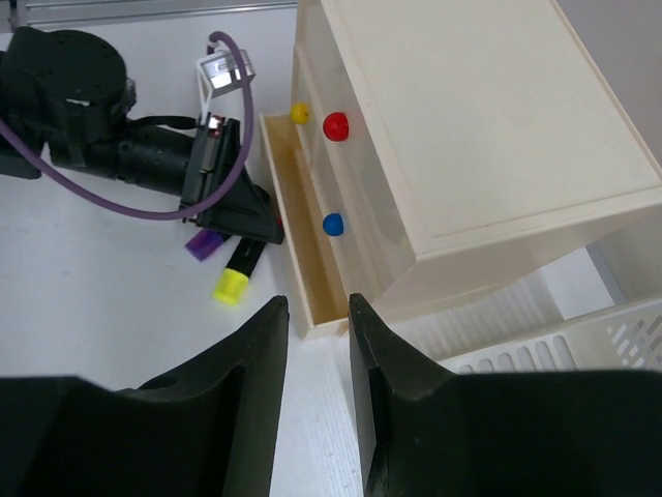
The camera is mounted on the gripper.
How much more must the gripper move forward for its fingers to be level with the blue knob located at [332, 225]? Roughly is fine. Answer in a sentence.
In the gripper's forward direction, the gap from the tips to the blue knob located at [332, 225] measures 14 cm.
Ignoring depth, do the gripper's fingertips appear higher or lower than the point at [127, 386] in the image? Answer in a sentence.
The gripper's fingertips are higher in the image.
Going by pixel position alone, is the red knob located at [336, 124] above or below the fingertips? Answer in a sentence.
In the picture, the red knob located at [336, 124] is above the fingertips.
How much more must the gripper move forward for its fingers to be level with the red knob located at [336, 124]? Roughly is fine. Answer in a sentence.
In the gripper's forward direction, the gap from the tips to the red knob located at [336, 124] measures 15 cm.
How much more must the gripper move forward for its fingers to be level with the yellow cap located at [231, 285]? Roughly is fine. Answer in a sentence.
In the gripper's forward direction, the gap from the tips to the yellow cap located at [231, 285] measures 15 cm.
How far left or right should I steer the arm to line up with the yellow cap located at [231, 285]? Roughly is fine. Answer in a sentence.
With respect to the gripper tips, the lateral displacement of the yellow cap located at [231, 285] is 9 cm left.
